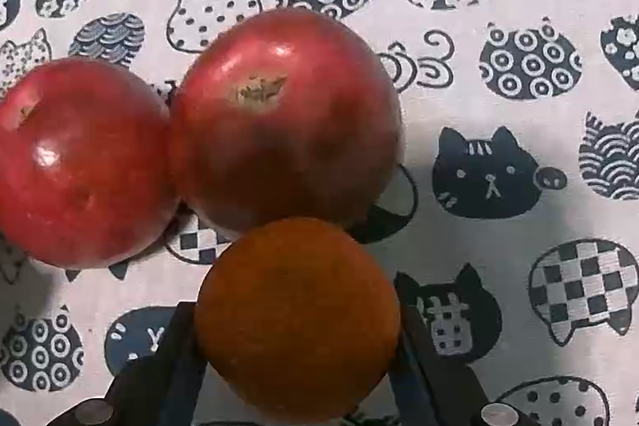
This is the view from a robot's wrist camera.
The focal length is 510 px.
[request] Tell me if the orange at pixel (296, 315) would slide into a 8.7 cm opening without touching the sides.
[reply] Yes
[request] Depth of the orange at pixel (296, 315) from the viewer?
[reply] Around 9.5 cm
